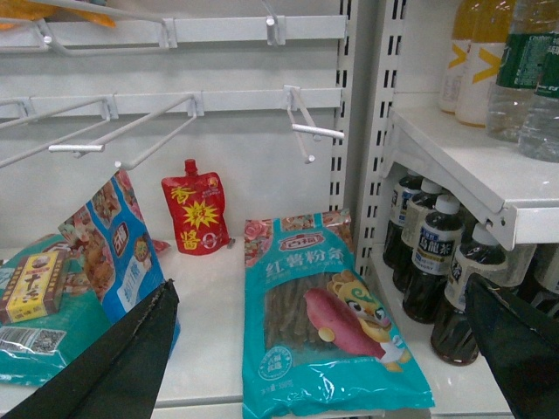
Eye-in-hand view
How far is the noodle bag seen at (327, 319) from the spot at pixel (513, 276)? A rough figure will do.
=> Roughly 0.27 meters.
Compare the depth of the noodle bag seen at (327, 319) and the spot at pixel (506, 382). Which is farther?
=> The noodle bag seen at (327, 319).
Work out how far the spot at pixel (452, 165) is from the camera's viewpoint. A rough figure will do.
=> Roughly 0.37 meters.
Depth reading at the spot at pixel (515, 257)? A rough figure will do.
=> Roughly 0.47 meters.
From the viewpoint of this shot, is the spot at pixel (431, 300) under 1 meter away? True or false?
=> True.
